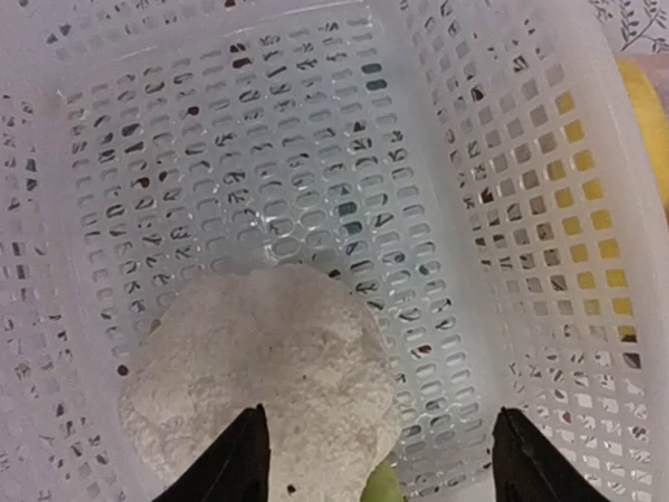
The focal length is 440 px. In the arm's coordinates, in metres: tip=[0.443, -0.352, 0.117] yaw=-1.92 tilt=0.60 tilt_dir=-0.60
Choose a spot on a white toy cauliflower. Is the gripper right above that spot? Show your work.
White toy cauliflower: pixel (261, 383)
Spot straight below the gripper: (358, 379)
Error right in the image ≈ -0.031 m
Error up in the image ≈ 0.001 m
Image right, in the arm's axes = (cos(yaw), sin(yaw)) = (cos(-1.92), sin(-1.92)) = (-0.342, -0.940)
Image up, in the arm's axes = (-sin(yaw), cos(yaw)) = (0.940, -0.342)
Move = error right × image right + error up × image up = -0.031 × (-0.342, -0.940) + 0.001 × (0.940, -0.342) = (0.012, 0.029) m
Target = tip + move = (0.443, -0.352) + (0.012, 0.029) = (0.455, -0.323) m
Length of the move = √(0.012² + 0.029²) = 0.031 m
Lined up (within 0.02 m)? 0.031 ≥ 0.02, so no
